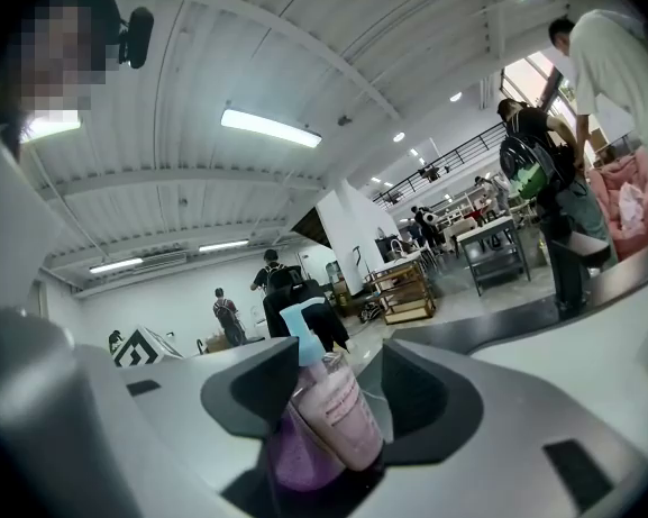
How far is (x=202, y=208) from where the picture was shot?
2667mm

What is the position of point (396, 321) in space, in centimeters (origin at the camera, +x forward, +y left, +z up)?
(212.5, -99.1, -87.2)

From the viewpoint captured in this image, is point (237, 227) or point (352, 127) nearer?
point (352, 127)

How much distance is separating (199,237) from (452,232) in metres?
5.102

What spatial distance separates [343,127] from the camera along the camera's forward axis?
2.148 m

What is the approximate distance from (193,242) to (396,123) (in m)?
4.790

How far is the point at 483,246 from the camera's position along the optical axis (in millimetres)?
2135

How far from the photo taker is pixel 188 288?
12.284 ft

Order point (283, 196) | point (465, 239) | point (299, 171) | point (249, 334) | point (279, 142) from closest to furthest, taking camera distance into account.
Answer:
point (465, 239) < point (279, 142) < point (299, 171) < point (283, 196) < point (249, 334)

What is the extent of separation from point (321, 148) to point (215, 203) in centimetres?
209.3

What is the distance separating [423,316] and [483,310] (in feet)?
2.337

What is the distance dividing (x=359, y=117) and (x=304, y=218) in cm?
298.9

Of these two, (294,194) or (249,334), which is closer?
(294,194)

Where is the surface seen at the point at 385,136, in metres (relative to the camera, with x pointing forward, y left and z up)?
(2.250, -0.957, 1.971)

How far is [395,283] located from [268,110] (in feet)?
10.374

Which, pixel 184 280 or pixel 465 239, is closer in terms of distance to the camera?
pixel 465 239

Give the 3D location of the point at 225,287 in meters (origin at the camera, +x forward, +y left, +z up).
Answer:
(4.292, 2.692, -0.761)

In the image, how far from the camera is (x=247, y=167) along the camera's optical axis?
2.296 metres

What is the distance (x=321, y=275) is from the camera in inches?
212.45

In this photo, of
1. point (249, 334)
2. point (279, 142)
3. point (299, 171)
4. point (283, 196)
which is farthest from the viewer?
point (249, 334)

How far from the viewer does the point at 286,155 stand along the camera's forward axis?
2.376 m

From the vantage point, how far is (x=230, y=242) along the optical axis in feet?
12.506

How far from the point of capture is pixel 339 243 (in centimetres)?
372.0
